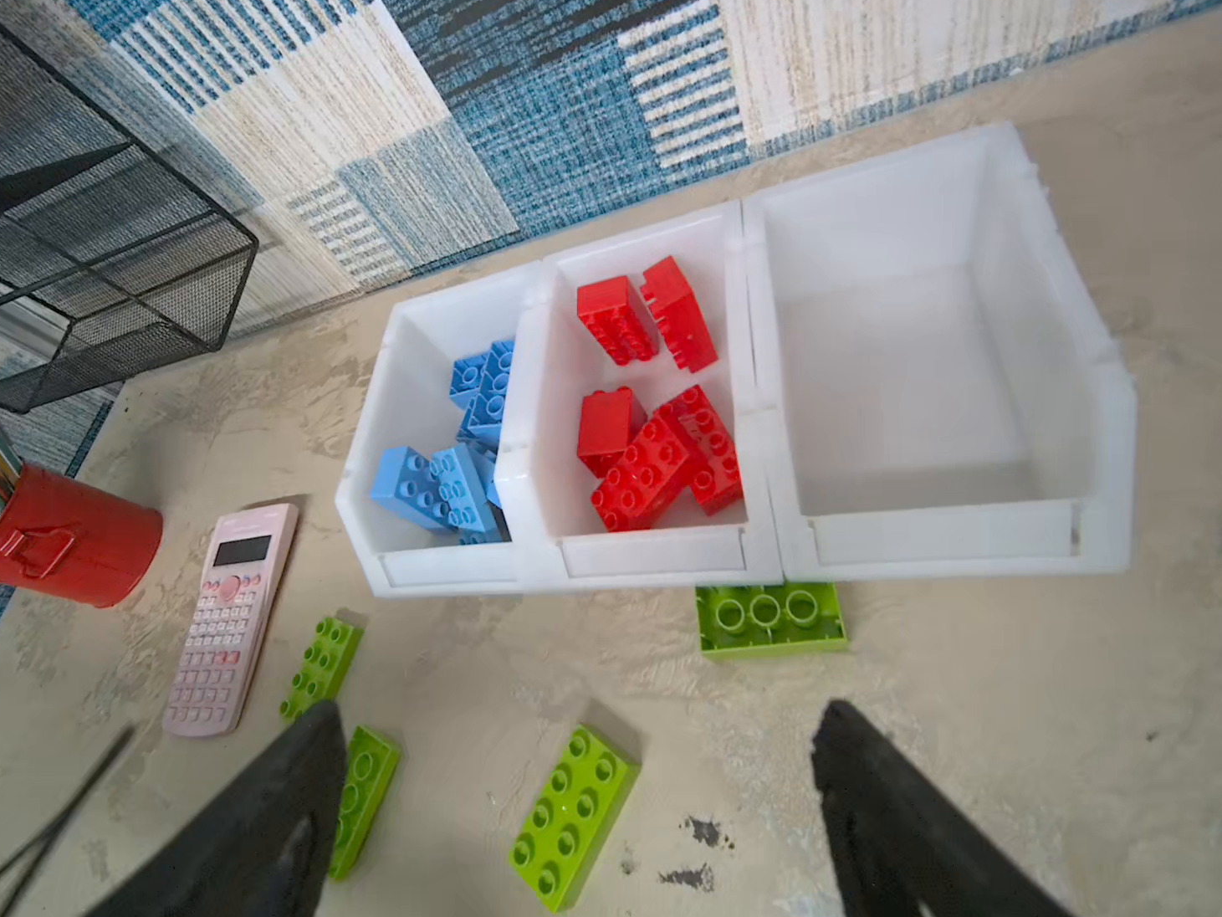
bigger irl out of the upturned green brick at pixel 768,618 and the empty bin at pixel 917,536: the empty bin
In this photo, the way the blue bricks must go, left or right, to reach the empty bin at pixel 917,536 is right.
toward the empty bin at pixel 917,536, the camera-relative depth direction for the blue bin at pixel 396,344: closer
